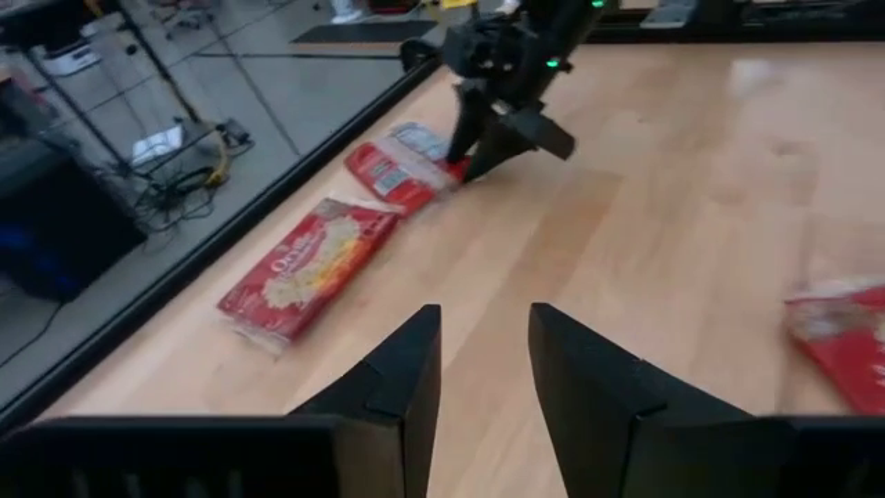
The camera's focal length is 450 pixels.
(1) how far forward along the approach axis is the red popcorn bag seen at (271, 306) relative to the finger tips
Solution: 244 millimeters
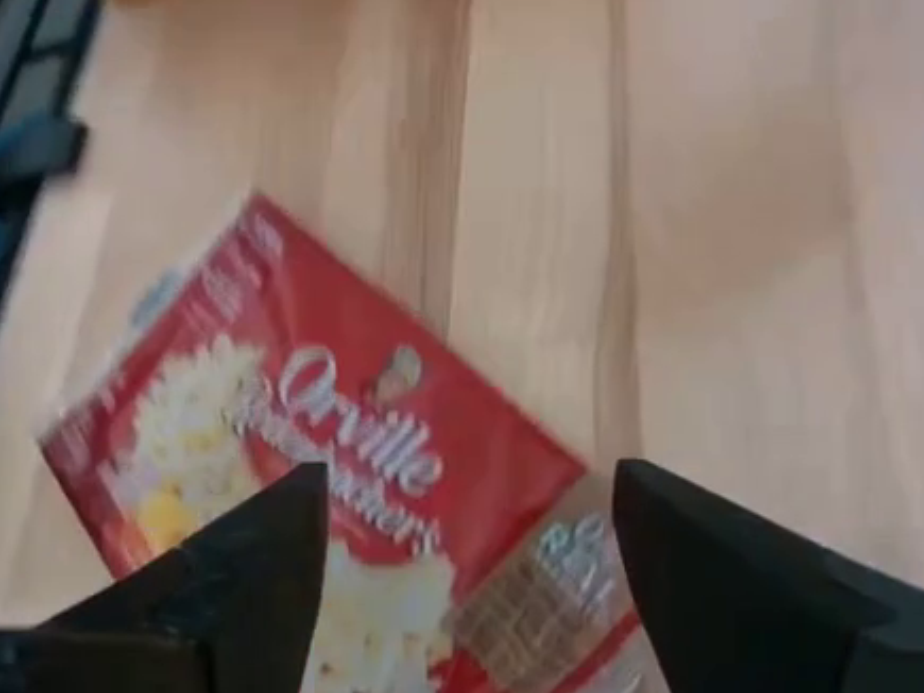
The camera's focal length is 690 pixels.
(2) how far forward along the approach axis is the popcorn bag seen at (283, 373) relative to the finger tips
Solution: 71 millimeters
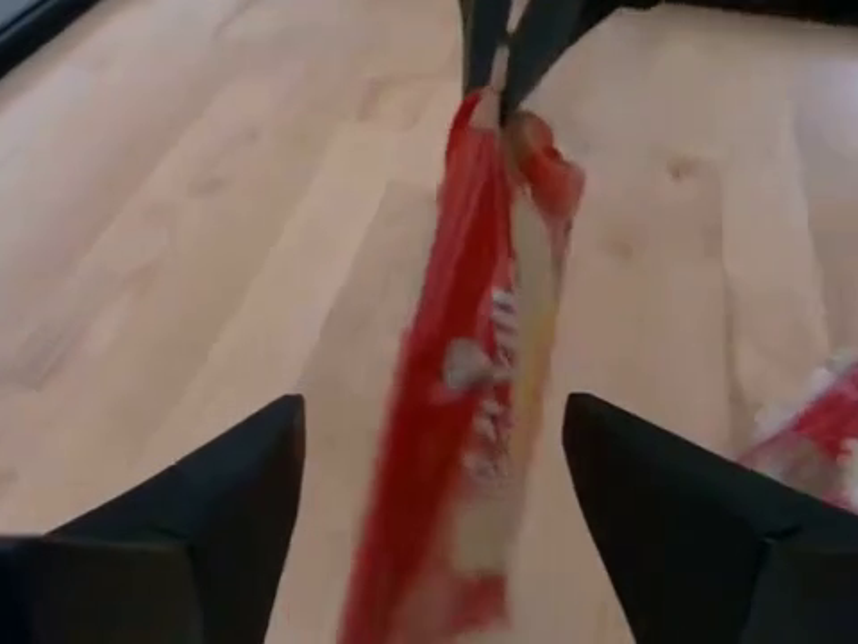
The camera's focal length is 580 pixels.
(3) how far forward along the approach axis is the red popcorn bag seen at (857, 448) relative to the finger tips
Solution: 102 millimeters
